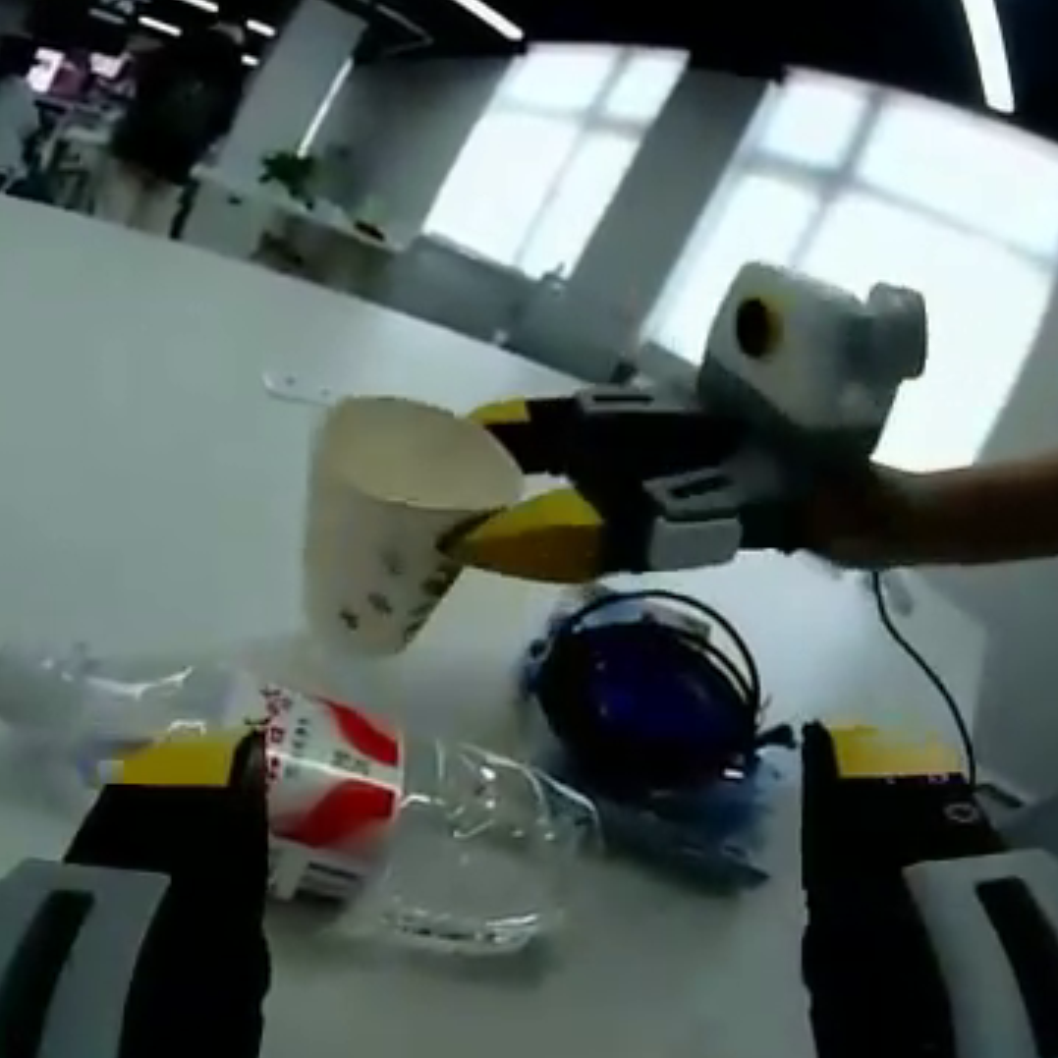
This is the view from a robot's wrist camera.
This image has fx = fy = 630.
Once the picture is rotated 180 degrees, which would have the larger top-origin y pixel value, the paper cup at (405, 470) or the bottle at (443, 844)?
A: the bottle
B: the paper cup
B
If the arm drove the camera straight at either of the paper cup at (405, 470) or the bottle at (443, 844) at the same speed, which would leave less time to stop before impact?
A: the paper cup
B: the bottle
B
